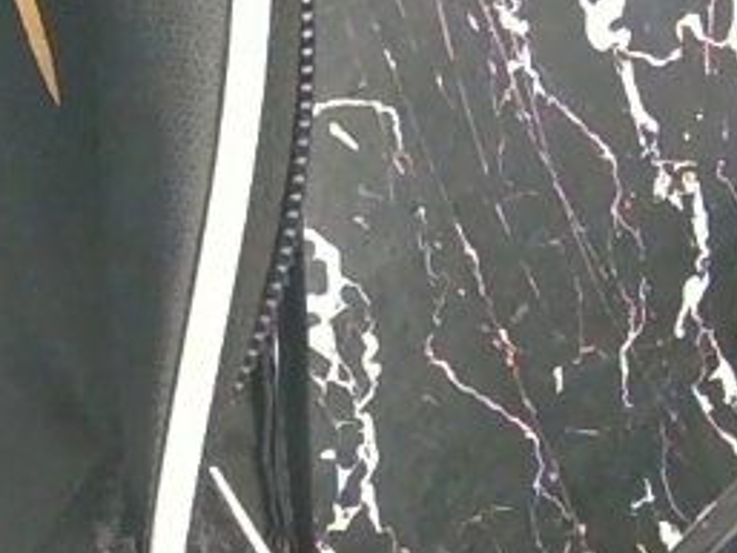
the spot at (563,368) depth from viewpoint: 40 cm.
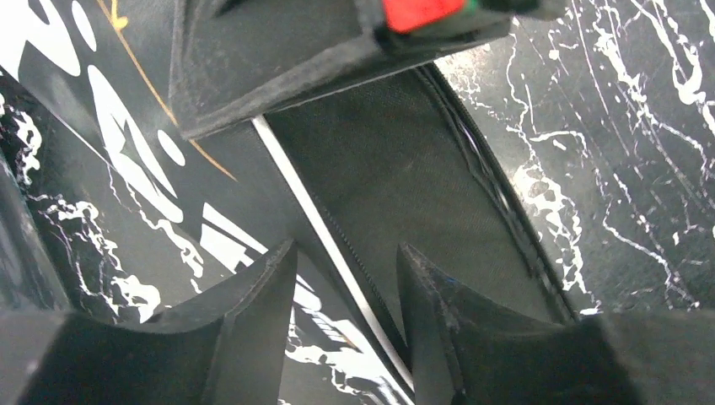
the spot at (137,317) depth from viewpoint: 29 cm.
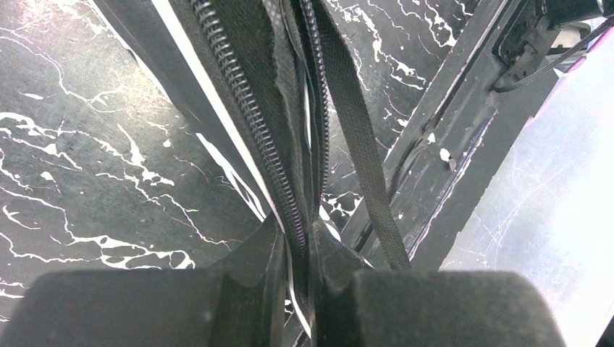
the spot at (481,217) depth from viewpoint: 41 cm.
